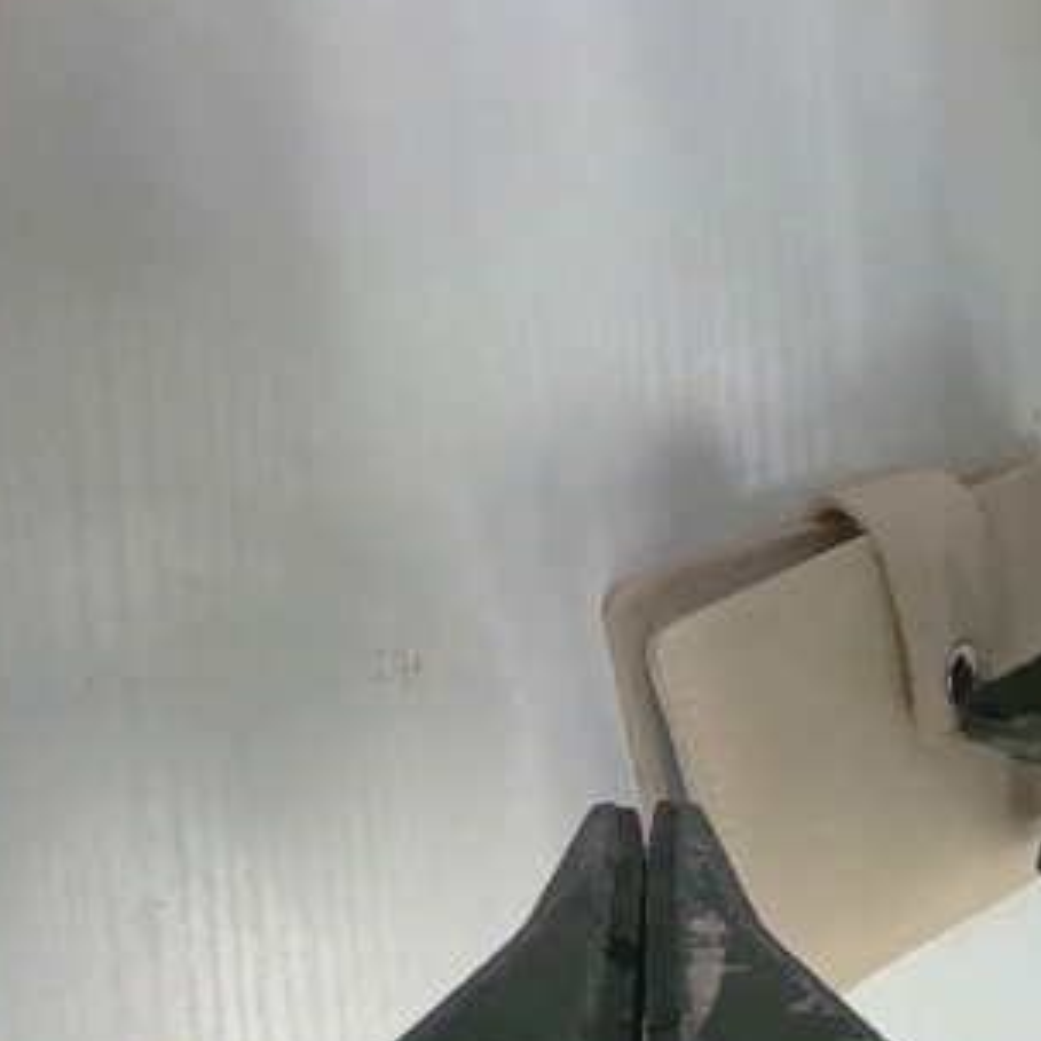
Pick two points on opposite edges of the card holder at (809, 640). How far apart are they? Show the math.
True span ≈ 7.6 cm
Opposite edges: (832, 497), (1002, 899)
Apparent span = √((1002 - 832)² + (899 - 497)²) = 436 px
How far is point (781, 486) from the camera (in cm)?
25.0
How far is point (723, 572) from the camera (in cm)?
24.0
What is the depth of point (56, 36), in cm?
18.0
